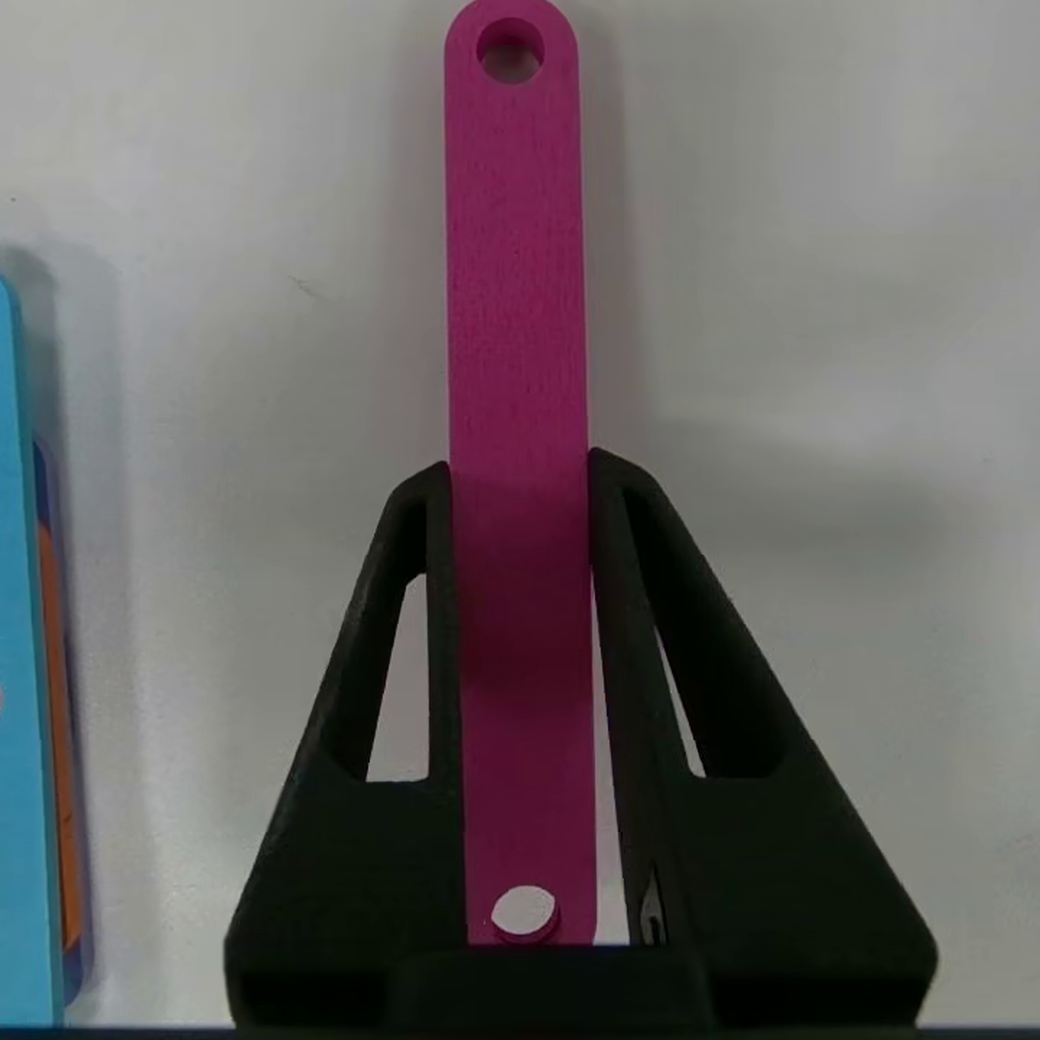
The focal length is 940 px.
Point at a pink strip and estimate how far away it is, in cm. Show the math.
Position in the image: (513, 120)
Endpoints: (453, 473), (585, 470)
Size in the image = sqrt((585 - 453)**2 + (473 - 470)**2) = 132 px
Actual size ~ 1.7 cm
Depth = focal length * actual size / size in the image = 940 * 1.7 / 132 = 12.1 cm
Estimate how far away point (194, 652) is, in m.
0.137
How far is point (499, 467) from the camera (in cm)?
12.3
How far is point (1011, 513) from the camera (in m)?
0.130
